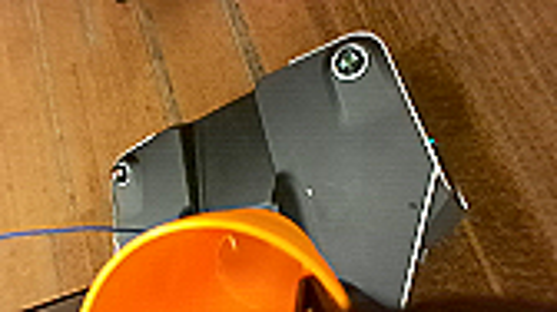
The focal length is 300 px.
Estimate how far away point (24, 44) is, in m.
1.37
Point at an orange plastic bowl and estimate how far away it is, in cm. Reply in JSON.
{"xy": [220, 260], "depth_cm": 16.2}
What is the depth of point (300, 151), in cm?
48.6
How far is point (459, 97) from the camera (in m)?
0.64
